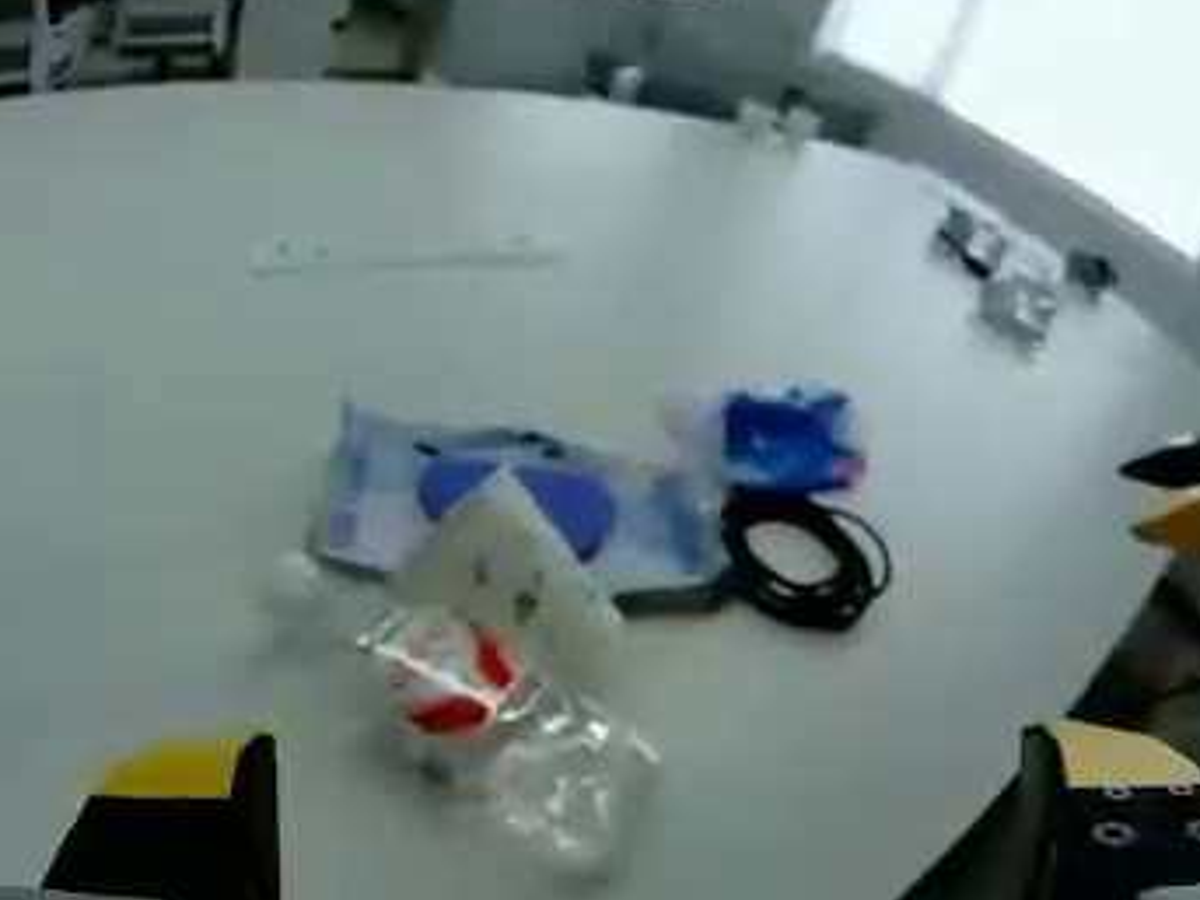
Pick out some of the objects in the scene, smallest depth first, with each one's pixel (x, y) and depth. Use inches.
clear plastic bag: [551, 765]; 9.8 in
blue wipes package: [645, 534]; 16.0 in
black coiled cable: [862, 572]; 17.3 in

